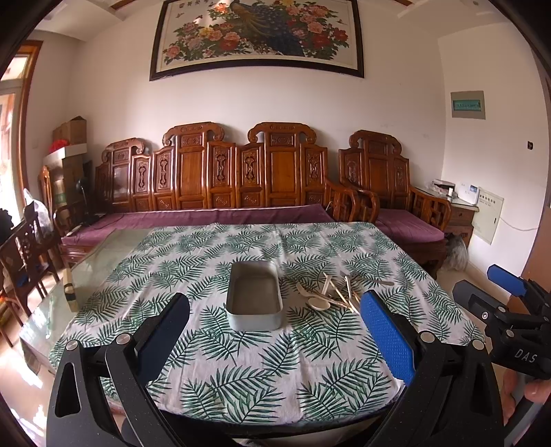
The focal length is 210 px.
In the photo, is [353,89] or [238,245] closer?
[238,245]

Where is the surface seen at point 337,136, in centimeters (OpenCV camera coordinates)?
(49.9, -78.8, 152.5)

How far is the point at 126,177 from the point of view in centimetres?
145.4

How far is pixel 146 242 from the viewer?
775 mm

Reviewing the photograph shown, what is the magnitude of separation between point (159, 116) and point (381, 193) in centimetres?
195.8

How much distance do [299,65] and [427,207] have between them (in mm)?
1504

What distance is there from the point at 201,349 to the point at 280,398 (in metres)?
0.189

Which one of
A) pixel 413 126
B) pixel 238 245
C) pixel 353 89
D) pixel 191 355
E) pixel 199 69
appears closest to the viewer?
pixel 191 355

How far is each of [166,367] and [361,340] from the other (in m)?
0.405

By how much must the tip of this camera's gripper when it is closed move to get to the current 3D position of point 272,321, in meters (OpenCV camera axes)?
(-0.006, 0.145, 0.280)

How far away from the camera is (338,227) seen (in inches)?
37.27

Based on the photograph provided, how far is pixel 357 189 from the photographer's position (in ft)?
3.996

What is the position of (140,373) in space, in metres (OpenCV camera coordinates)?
(-0.051, 0.053, 0.055)

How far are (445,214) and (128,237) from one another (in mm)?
1943

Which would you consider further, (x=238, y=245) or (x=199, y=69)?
(x=199, y=69)

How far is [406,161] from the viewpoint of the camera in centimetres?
154.6

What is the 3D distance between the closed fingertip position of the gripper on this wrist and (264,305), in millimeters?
392

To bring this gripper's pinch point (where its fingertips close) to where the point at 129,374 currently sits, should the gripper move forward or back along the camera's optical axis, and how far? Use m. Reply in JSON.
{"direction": "back", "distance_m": 0.085}

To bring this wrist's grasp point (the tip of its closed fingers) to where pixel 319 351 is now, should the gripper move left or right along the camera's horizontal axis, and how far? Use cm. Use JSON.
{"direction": "right", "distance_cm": 8.8}

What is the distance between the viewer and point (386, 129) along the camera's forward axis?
59.13 inches

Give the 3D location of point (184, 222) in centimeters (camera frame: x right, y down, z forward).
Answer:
(-58.3, -7.2, 127.4)

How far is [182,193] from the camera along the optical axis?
151.5cm

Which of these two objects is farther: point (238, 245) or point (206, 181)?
point (206, 181)

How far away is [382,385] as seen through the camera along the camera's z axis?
279 mm

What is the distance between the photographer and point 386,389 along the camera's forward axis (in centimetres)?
26.8

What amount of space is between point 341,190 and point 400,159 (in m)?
0.866

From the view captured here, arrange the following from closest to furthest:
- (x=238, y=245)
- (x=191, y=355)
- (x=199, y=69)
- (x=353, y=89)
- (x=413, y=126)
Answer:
(x=191, y=355)
(x=238, y=245)
(x=199, y=69)
(x=353, y=89)
(x=413, y=126)
